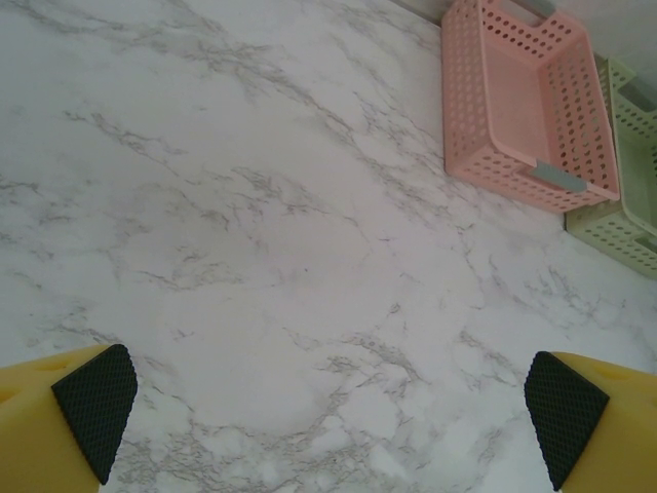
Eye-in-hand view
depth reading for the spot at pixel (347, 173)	42cm
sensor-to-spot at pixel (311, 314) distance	36cm
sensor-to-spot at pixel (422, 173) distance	47cm
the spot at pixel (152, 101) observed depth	36cm
